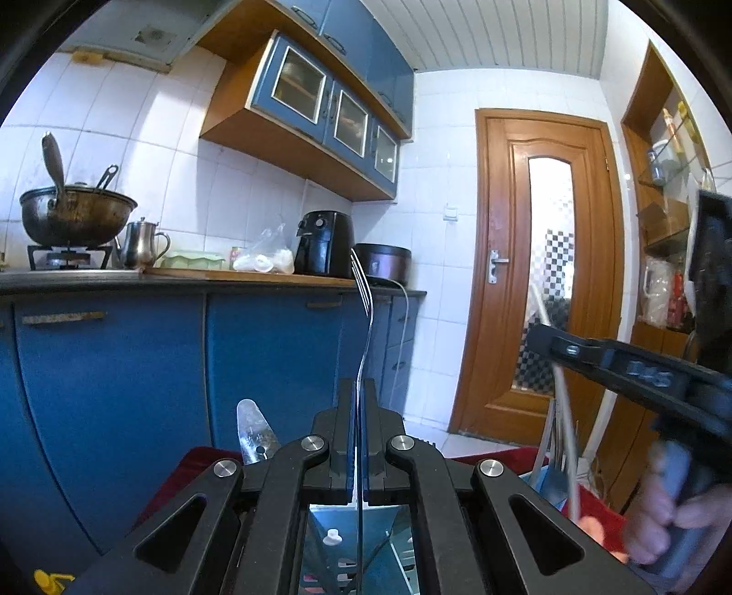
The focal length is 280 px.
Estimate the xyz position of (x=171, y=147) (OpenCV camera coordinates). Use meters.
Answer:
(-0.671, -0.589, 0.705)

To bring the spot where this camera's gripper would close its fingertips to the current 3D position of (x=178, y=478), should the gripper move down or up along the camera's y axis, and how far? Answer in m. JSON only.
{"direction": "down", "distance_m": 0.172}

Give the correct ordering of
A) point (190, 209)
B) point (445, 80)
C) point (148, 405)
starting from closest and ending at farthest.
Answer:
point (148, 405), point (190, 209), point (445, 80)

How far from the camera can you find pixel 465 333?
4.783ft

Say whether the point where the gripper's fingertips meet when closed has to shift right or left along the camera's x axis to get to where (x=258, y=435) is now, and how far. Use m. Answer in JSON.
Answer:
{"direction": "left", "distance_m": 0.048}

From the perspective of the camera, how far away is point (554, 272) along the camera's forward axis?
3.957 ft

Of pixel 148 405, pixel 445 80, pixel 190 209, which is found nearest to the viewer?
pixel 148 405

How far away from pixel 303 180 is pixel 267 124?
567mm

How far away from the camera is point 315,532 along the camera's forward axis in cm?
11.3

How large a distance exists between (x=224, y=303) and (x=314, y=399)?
0.440 meters

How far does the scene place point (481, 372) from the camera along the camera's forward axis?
141.7 centimetres

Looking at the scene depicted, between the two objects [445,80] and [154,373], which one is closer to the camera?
[154,373]

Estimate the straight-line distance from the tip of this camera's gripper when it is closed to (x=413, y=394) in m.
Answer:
1.581

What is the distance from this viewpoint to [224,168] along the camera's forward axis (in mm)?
933

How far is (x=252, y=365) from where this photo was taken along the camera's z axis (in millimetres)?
601

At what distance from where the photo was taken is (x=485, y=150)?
1.312 metres

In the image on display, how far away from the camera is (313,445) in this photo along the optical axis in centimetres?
7.9

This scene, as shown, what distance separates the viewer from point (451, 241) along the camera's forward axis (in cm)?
146.6

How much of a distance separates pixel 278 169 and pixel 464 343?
1.301 meters

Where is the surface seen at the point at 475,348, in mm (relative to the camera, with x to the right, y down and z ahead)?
(619, 192, 1426)

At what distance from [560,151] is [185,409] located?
1.936 meters

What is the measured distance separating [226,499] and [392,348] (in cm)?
126.4

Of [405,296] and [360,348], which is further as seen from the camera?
[405,296]

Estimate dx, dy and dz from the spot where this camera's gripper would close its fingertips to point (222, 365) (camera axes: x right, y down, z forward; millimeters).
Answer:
(-283, 71, 394)

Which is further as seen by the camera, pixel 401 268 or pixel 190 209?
pixel 401 268

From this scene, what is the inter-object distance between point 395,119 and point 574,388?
176.1cm

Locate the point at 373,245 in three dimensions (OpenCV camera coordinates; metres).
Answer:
(0.065, -0.339, 1.381)
